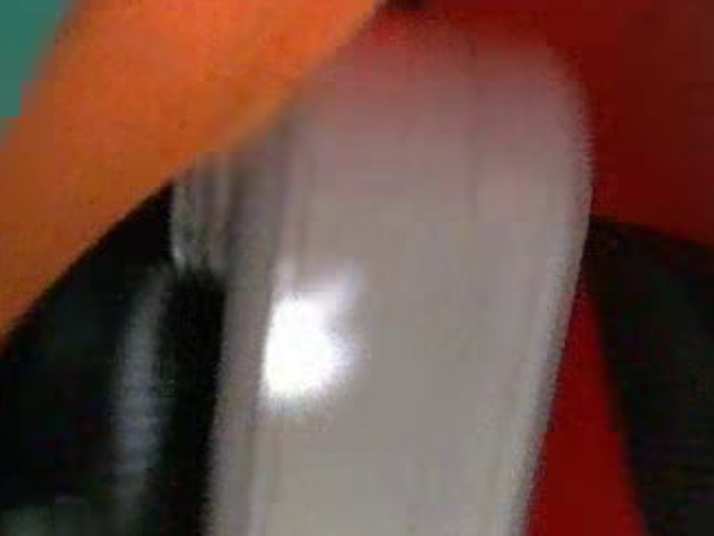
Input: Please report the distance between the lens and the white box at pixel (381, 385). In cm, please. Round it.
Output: That's 7 centimeters.
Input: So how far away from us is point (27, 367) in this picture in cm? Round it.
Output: 6 centimeters.
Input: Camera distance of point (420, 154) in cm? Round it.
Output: It's 6 centimeters away.
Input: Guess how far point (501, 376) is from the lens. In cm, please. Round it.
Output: About 7 centimeters from the camera.
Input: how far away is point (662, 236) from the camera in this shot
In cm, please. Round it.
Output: 8 centimeters or so.
